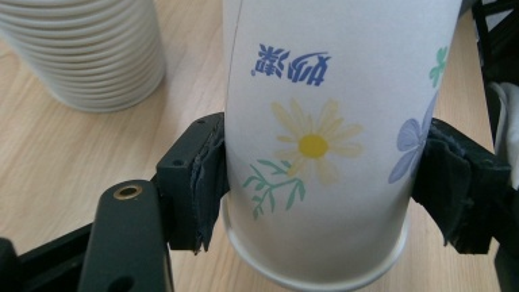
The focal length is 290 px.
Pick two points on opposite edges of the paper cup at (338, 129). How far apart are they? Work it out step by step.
Real size: about 5.2 cm
Opposite edges: (226, 129), (427, 129)
Size in the image = 427 - 226 = 201 px
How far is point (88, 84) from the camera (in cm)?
15.5
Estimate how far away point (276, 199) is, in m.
0.08
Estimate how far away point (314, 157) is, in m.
0.07
